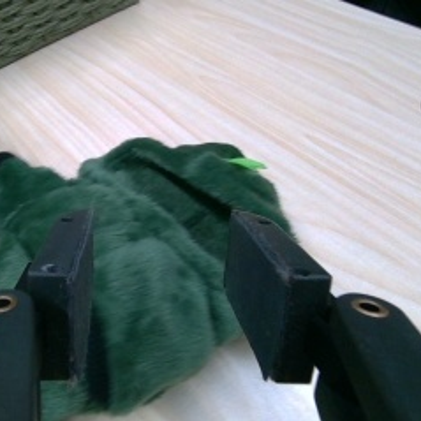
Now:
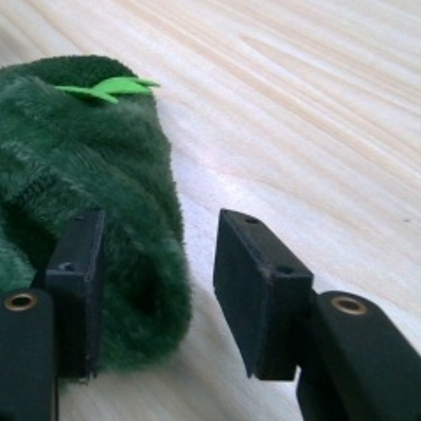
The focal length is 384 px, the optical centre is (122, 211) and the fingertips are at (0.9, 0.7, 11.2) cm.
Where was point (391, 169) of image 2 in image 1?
[413, 225]
